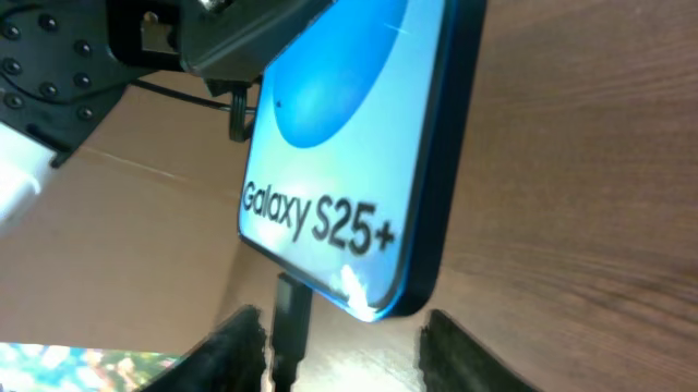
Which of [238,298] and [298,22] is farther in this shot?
[238,298]

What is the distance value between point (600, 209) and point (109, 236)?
851mm

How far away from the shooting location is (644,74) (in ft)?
0.914

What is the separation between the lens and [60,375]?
2.029 meters

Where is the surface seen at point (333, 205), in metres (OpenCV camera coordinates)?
(-0.002, 0.002, 0.064)

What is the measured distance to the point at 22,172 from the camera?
160 millimetres

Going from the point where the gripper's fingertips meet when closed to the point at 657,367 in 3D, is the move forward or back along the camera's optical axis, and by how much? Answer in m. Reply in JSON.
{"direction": "forward", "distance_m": 0.129}

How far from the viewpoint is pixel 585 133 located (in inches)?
11.86

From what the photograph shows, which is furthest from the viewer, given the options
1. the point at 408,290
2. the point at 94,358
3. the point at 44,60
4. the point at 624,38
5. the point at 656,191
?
the point at 94,358

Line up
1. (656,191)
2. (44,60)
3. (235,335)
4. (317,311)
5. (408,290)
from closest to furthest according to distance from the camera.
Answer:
1. (408,290)
2. (235,335)
3. (44,60)
4. (656,191)
5. (317,311)

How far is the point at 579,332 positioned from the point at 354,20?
29.4 cm

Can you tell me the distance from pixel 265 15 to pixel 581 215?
0.297m

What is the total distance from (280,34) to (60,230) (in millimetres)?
841

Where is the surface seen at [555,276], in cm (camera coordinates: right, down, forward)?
(17.1, 6.6, 28.7)

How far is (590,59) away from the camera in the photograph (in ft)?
1.036

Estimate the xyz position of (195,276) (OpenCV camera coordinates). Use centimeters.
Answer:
(-35.9, 19.4, 84.5)

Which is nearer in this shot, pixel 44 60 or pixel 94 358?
pixel 44 60

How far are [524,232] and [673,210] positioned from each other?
103 millimetres

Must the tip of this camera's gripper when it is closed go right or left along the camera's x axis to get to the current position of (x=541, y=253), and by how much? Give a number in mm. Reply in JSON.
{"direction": "right", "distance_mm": 167}

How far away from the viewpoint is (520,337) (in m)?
0.294

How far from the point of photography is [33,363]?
1.935 meters

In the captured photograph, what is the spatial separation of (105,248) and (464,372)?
871 mm

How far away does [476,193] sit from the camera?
1.224 ft

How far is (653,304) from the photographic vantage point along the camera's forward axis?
0.766 feet

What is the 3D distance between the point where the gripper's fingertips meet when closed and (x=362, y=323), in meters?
0.379

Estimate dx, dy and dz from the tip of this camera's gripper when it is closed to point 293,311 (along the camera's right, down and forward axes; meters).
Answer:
(-0.012, -0.007, -0.012)
